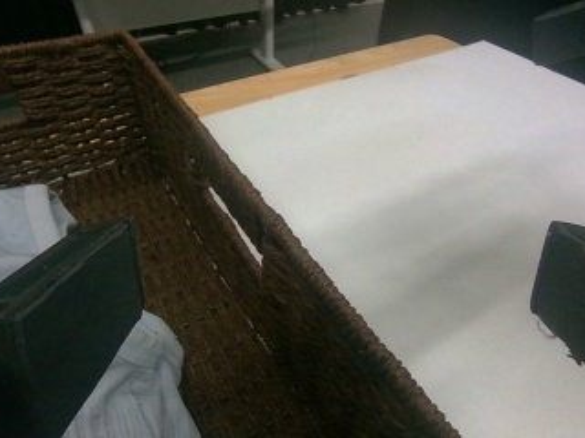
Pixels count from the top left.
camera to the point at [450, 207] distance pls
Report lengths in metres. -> 0.354 m
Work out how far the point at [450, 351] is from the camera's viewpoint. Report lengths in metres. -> 0.257 m
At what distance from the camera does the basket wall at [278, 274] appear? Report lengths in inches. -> 7.1 in
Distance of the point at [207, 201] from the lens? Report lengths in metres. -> 0.251 m
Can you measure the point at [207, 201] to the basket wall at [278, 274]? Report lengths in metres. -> 0.092 m
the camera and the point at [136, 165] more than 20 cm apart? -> yes
